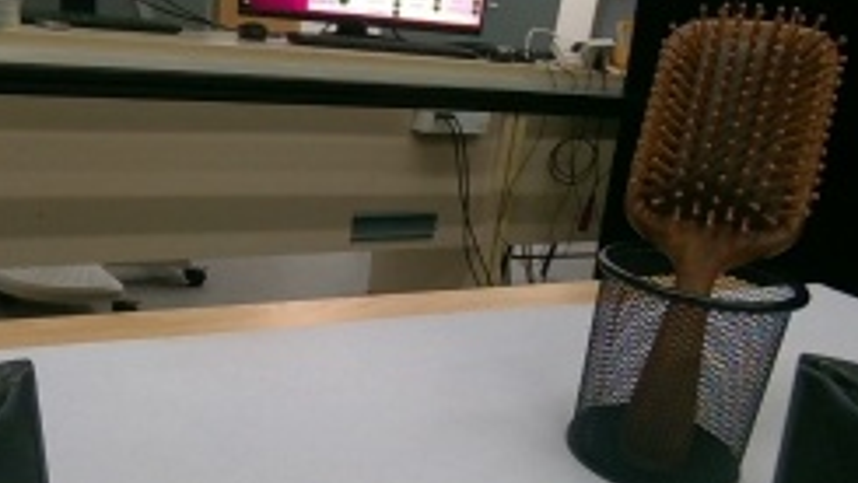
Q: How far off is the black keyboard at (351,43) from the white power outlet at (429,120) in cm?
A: around 33.7 centimeters
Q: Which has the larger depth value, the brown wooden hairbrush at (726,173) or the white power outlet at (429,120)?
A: the white power outlet
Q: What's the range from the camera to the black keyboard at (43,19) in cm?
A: around 141.0 centimeters
